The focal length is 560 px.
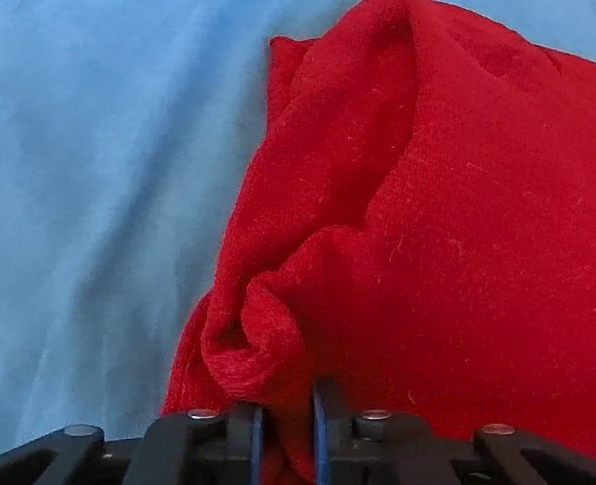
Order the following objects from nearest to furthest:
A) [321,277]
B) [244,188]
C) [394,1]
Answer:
1. [321,277]
2. [244,188]
3. [394,1]

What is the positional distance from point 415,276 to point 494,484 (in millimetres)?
81

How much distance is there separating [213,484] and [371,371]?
0.221ft

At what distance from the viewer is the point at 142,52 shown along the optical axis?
0.775ft

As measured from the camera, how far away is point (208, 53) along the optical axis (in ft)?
0.803

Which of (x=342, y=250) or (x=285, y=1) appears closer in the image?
(x=342, y=250)

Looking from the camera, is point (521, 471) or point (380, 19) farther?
point (380, 19)

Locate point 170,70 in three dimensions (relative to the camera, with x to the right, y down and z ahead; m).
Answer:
(-0.056, -0.076, 0.234)

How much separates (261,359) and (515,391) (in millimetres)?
80

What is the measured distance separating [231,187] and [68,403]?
3.92 inches

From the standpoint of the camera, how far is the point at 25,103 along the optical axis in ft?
0.682

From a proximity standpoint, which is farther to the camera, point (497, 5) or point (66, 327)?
point (497, 5)

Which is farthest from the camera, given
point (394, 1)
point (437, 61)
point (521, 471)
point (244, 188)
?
point (394, 1)

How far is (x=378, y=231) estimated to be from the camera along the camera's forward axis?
15.8 centimetres

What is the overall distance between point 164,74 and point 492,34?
0.494 feet

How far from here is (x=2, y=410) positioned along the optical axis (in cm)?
14.8

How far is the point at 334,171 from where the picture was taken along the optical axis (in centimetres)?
17.8

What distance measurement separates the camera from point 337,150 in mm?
183

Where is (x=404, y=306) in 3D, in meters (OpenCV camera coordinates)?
(0.030, 0.018, 0.155)

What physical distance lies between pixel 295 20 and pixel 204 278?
0.154m

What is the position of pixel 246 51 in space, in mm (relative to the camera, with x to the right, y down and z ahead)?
(-24, -90, 251)

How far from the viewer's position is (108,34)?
0.238m

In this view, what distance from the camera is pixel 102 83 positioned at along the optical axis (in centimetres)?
22.3
